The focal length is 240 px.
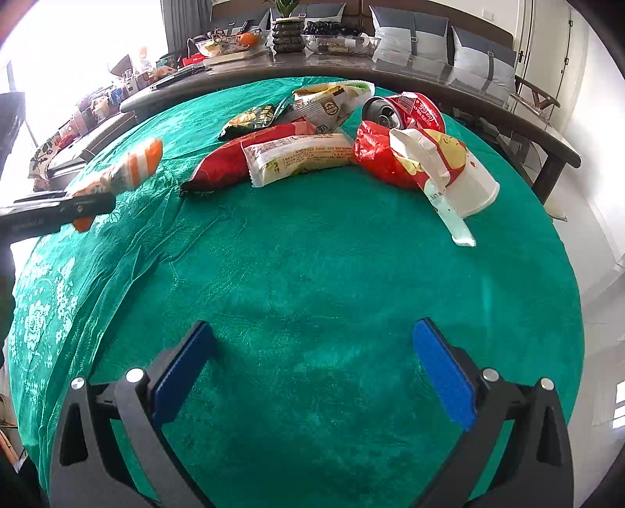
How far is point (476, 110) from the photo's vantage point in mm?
322

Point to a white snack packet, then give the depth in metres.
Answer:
[300, 156], 0.157 metres

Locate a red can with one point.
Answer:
(406,111)

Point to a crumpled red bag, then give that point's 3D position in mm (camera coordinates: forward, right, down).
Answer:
(379, 156), at (150, 47, -71)

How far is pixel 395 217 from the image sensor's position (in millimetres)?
151

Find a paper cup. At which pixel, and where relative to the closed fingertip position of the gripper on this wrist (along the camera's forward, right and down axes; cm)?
[468,187], offset (0.1, 10.4, -8.4)

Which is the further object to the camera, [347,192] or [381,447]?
[347,192]

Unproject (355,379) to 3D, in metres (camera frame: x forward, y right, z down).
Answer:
(0.096, 0.020, 0.053)

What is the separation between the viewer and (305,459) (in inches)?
2.94

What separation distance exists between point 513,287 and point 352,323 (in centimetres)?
11.6

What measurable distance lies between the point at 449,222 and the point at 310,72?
415 millimetres

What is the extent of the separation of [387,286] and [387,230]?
0.131 feet

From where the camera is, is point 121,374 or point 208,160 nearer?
point 121,374

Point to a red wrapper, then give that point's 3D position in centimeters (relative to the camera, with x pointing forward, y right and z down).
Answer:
(234,160), at (15.9, -5.6, -7.2)

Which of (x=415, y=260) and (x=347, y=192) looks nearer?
(x=415, y=260)

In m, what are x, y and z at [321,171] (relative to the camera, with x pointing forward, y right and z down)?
(0.181, 0.008, -0.069)

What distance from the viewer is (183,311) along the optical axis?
0.114 meters

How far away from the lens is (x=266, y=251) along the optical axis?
0.448ft

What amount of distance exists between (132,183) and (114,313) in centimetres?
10.5

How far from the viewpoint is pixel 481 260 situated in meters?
0.130

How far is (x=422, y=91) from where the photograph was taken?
332mm

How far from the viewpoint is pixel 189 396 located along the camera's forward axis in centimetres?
8.9
